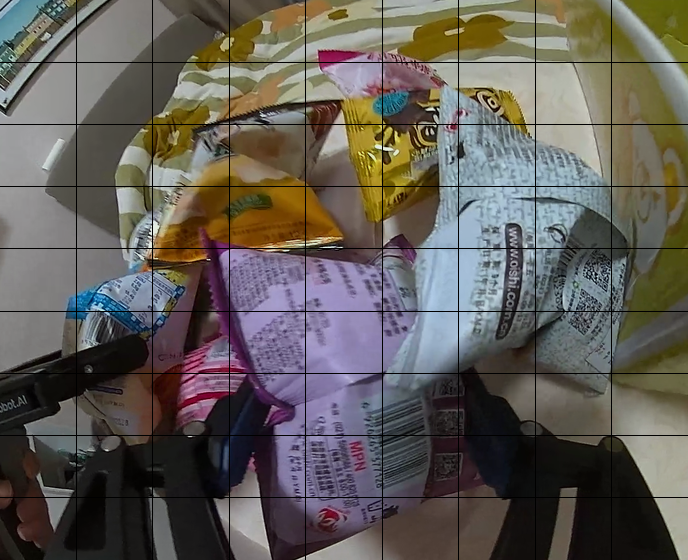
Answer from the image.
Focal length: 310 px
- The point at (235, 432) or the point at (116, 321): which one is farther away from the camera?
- The point at (116, 321) sits farther back.
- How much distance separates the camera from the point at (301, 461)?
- Maybe 78 millimetres.
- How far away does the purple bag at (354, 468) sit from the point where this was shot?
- Maybe 78 millimetres.
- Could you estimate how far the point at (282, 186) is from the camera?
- About 148 millimetres.
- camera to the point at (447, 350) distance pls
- 75 millimetres or so.
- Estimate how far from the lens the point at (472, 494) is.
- 116 millimetres from the camera.
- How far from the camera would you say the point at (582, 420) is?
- Depth: 110 millimetres.
